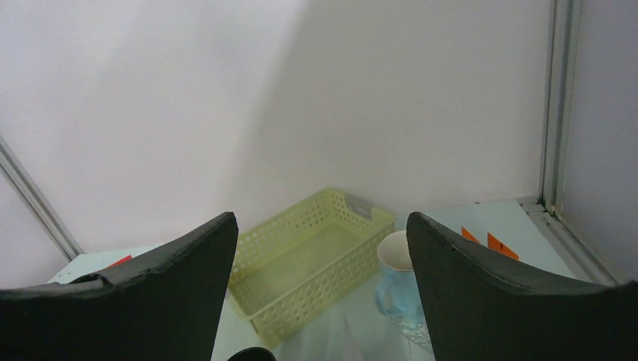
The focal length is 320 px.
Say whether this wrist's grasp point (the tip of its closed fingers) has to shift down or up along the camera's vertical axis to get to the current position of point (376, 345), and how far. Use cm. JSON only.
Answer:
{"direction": "down", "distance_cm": 20.5}

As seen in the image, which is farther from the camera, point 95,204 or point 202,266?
point 95,204

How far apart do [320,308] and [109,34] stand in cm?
64.6

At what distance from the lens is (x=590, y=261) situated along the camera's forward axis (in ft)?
1.671

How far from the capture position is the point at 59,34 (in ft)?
2.079

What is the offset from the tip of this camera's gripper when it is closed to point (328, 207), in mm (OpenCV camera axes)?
(15, 40, 560)

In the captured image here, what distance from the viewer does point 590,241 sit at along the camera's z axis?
1.804 ft

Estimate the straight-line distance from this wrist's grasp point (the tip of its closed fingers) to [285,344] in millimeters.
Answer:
396

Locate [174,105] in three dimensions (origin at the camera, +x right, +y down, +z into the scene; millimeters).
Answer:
(-306, -159, 671)

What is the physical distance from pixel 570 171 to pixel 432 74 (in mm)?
309

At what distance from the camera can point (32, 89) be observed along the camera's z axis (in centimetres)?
69.4

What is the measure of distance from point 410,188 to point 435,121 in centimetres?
15.1

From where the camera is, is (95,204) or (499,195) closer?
(499,195)

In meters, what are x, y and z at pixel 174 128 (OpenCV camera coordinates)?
(-0.318, -0.114, 0.696)

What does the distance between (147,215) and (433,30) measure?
76.5 centimetres

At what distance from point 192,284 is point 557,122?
2.229 feet

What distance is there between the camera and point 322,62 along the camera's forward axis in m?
0.598

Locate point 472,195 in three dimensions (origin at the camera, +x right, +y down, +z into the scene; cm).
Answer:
(32.0, 3.0, 68.3)

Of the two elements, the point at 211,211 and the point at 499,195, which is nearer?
the point at 499,195

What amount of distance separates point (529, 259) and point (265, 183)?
518 mm

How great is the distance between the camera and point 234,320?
53.9 cm

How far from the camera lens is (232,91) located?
643 millimetres

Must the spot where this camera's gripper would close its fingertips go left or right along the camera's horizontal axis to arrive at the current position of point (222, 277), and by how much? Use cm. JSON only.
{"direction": "left", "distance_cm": 3.9}

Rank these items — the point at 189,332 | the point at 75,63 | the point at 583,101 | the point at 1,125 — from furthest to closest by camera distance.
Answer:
the point at 1,125 > the point at 75,63 > the point at 583,101 > the point at 189,332

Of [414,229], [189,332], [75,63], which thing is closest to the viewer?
[189,332]

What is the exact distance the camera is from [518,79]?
0.572 m

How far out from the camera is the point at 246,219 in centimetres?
78.0
